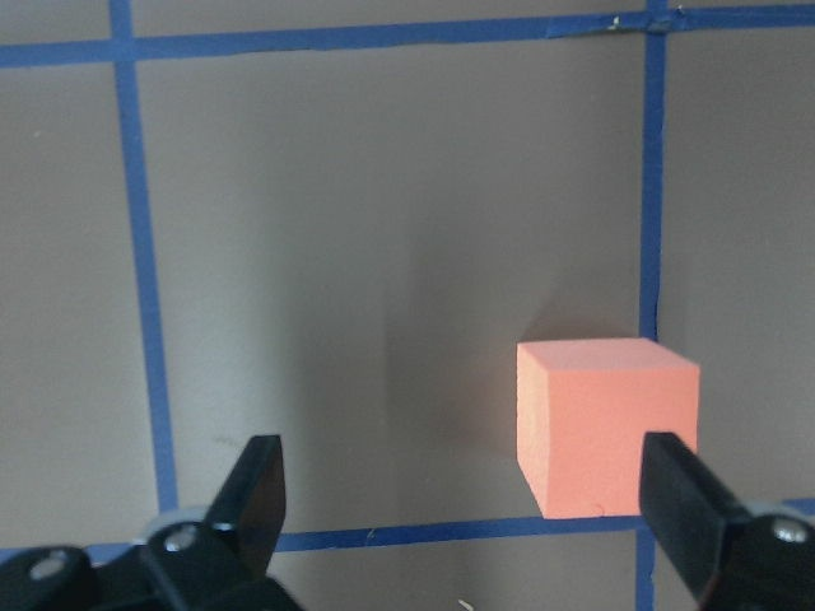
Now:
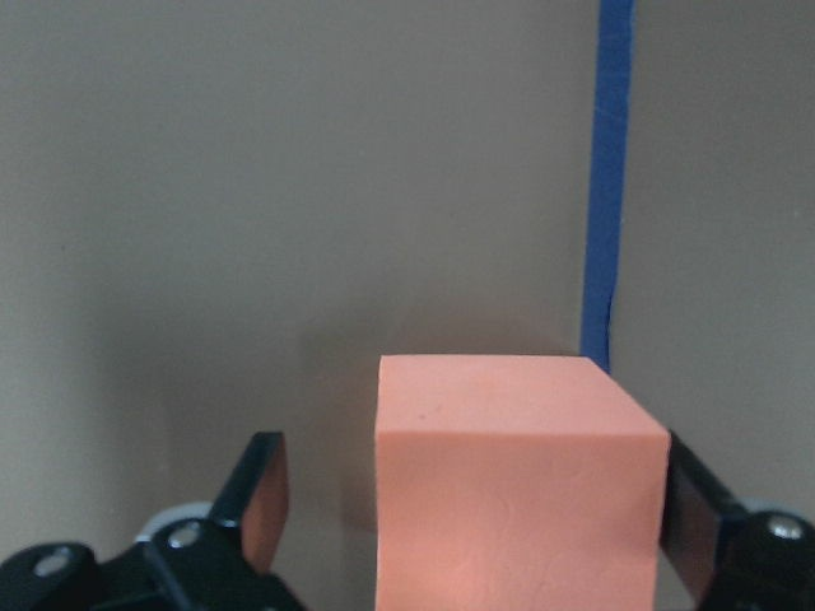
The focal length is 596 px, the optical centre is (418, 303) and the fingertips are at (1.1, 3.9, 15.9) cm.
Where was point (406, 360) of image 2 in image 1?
[535, 344]
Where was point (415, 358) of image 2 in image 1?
[540, 342]
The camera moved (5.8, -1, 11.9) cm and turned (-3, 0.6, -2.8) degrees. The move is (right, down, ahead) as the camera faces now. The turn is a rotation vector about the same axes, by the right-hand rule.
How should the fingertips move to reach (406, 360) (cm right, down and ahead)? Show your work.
Same point in image 1: (535, 344)
Lens distortion: small
With the camera's turn undone = (535, 344) rotated by (3, -0.6, 2.8) degrees = (527, 318)
Shift in x = 527 - 406 = 121 px
Pixels from centre = 527 - 418 = 109 px
Depth = (focal length * move right - pixels from centre * move ahead) / shift = (596 * 5.8 - 109 * 11.9) / 121 = (3456.8 - 1297.1) / 121 = 2159.7 / 121 = 17.8 cm
Right of the camera = (x - centre x) * depth / focal length = (406 - 418) * 17.8 / 596 = -0.4 cm
Down from the camera = (y - centre y) * depth / focal length = (360 - 303) * 17.8 / 596 = 1.7 cm
Offset = (right, down, depth) - fingertips = (-0.4, 1.7, 17.8) - (1.1, 3.9, 15.9) = (-1.5, -2.2, 1.9) cm
Between the fingers? no
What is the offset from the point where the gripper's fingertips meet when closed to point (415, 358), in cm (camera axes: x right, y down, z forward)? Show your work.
Same point in image 1: (540, 342)
Lens distortion: small
With the camera's turn undone = (540, 342) rotated by (3, -0.6, 2.8) degrees = (532, 316)
Shift in x = 532 - 415 = 117 px
Pixels from centre = 532 - 418 = 114 px
Depth = (focal length * move right - pixels from centre * move ahead) / shift = (596 * 5.8 - 114 * 11.9) / 117 = (3456.8 - 1356.6) / 117 = 2100.2 / 117 = 18.0 cm
Right of the camera = (x - centre x) * depth / focal length = (415 - 418) * 18.0 / 596 = -0.1 cm
Down from the camera = (y - centre y) * depth / focal length = (358 - 303) * 18.0 / 596 = 1.7 cm
Offset = (right, down, depth) - fingertips = (-0.1, 1.7, 18.0) - (1.1, 3.9, 15.9) = (-1.2, -2.2, 2.1) cm
Between the fingers? no
